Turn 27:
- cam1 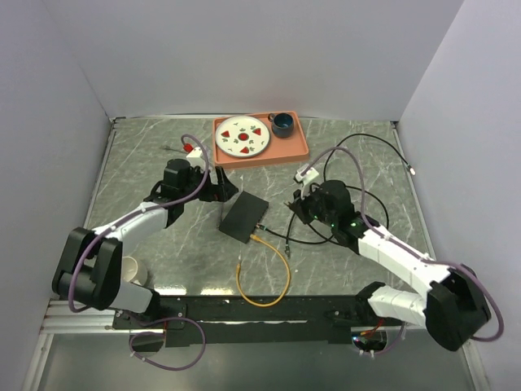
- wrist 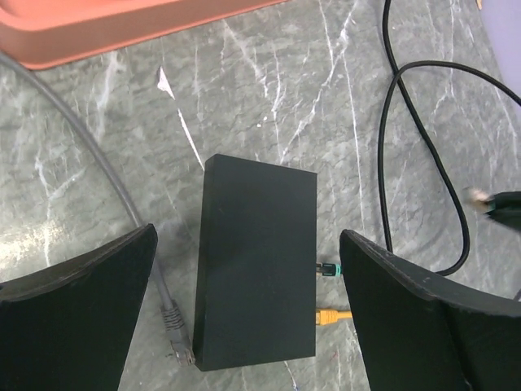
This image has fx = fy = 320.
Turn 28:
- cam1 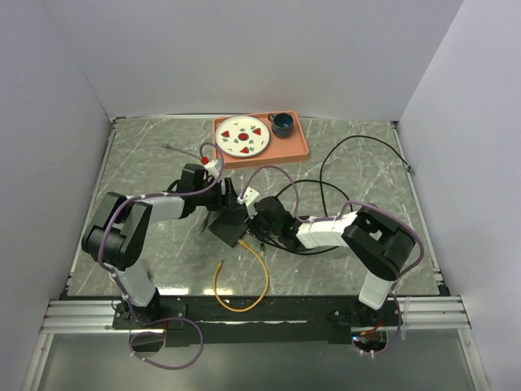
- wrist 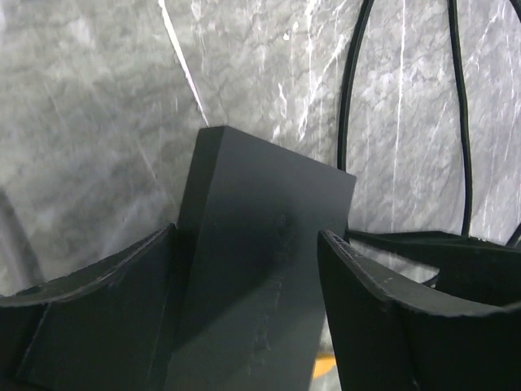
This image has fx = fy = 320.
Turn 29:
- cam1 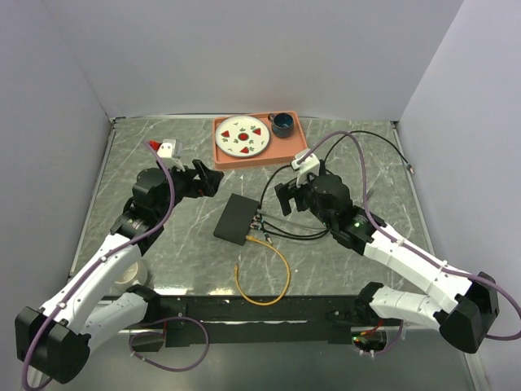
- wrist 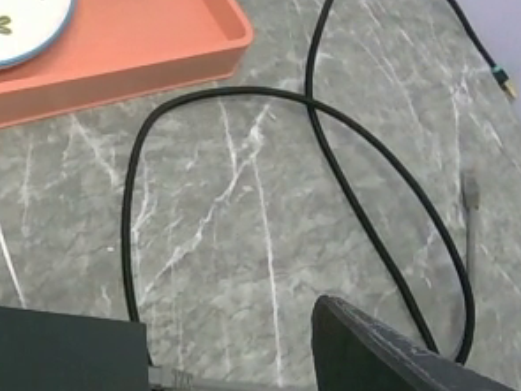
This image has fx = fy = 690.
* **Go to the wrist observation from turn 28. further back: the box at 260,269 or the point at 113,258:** the box at 260,269
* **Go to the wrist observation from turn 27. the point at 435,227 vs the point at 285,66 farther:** the point at 435,227
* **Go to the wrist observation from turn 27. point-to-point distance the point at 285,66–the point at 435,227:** 27.8cm
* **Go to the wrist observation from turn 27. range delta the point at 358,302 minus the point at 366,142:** -24.6cm
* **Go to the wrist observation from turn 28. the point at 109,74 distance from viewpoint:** 13.3cm
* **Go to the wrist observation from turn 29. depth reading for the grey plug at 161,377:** 40.0cm
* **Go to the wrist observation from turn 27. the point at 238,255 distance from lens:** 24.4cm
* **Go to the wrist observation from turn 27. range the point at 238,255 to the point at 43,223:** 13.5cm
